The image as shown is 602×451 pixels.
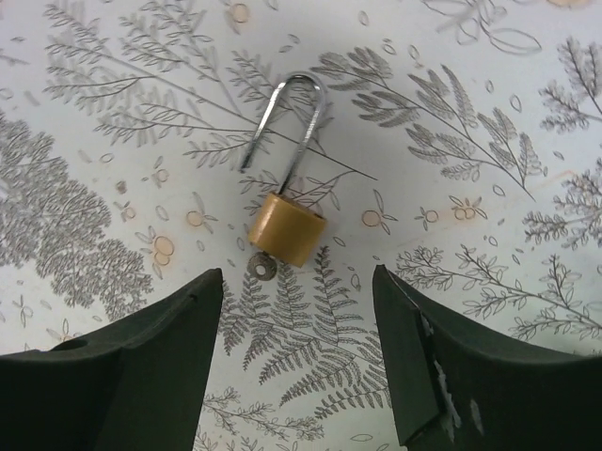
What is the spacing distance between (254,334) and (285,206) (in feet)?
0.257

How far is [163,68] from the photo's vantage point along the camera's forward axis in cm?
16.8

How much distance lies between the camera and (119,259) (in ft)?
0.660

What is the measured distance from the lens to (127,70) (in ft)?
0.561

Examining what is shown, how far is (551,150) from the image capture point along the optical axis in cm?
15.5

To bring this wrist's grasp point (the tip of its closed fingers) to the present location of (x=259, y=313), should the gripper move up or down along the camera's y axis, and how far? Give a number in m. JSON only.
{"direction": "down", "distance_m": 0.026}

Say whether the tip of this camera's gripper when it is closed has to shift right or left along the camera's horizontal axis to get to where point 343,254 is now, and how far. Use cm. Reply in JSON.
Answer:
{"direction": "right", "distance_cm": 2.2}

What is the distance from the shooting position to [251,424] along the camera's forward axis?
0.727 ft

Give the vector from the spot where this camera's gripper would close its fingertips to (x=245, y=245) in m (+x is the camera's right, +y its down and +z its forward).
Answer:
(-0.027, -0.011, 0.039)

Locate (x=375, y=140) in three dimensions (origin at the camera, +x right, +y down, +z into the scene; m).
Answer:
(0.033, -0.040, 0.164)

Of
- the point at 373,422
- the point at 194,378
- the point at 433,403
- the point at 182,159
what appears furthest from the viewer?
the point at 373,422

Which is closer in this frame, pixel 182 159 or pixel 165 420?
pixel 165 420

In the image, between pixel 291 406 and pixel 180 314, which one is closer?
pixel 180 314

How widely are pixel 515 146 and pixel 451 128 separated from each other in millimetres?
29

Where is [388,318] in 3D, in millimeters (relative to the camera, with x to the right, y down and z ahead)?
(29, 30, 126)

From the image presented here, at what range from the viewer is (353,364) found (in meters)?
0.199

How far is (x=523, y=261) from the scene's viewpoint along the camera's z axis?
17.1cm

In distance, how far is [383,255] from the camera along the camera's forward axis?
179 mm

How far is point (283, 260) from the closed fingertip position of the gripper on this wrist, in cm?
3.9

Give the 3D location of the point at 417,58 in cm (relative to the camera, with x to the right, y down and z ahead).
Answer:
(4.8, -7.1, 15.3)

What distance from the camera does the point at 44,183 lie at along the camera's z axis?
0.194 m

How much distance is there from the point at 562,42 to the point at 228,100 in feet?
0.457

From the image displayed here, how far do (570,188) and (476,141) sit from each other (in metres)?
0.046

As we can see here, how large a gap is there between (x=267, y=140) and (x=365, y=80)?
0.051 meters

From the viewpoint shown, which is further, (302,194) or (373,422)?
(373,422)

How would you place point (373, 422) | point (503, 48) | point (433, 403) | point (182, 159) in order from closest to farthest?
point (433, 403), point (503, 48), point (182, 159), point (373, 422)

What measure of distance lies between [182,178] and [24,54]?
0.094 m
